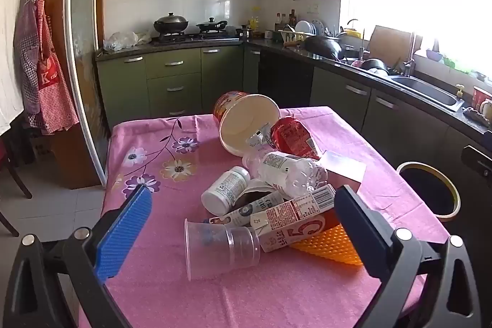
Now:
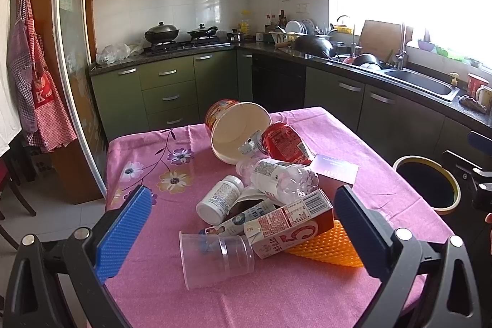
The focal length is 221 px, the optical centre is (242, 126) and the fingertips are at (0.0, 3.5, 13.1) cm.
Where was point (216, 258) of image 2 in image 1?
[219, 249]
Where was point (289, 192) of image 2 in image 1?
[299, 186]
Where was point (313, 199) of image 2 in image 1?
[322, 193]
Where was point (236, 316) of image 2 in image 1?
[237, 310]
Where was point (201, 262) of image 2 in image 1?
[204, 252]
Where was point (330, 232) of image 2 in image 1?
[336, 229]
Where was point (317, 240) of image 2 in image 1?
[322, 236]
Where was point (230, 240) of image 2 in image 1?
[236, 231]
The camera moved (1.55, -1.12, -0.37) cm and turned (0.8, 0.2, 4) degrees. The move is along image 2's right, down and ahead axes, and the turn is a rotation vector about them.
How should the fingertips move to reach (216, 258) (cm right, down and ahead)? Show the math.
Same point in image 1: (219, 249)
Lens distortion: too large to triangulate
Estimated depth ≈ 21.1 cm
Right of the camera ≈ -2.8 cm
Down from the camera ≈ 14.4 cm
Offset = (right, down, depth) − fingertips = (-2.8, 14.4, 21.1) − (0.0, 3.5, 13.1) = (-2.8, 10.9, 8.0) cm
Is that point where the fingertips would close? no
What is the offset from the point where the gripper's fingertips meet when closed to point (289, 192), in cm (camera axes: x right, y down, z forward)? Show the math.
Same point in image 1: (299, 186)
Lens distortion: small
Without the rotation = (299, 186) rotated by (-0.8, -0.2, -4) degrees = (303, 185)
Disparity in x = 303 − 289 = 14 px
Pixels from centre = 303 − 242 = 61 px
Depth = (focal length × move right − pixels from centre × move ahead) ÷ disparity = (221 × 1.55 − 61 × (-0.37)) ÷ 14 = (342.55 − (-22.57)) ÷ 14 = 365.12 ÷ 14 = 26.1 cm
Right of the camera ≈ 5.9 cm
Down from the camera ≈ 8.2 cm
Offset = (right, down, depth) − fingertips = (5.9, 8.2, 26.1) − (0.0, 3.5, 13.1) = (5.9, 4.7, 13.0) cm
Is that point where the fingertips would close? no
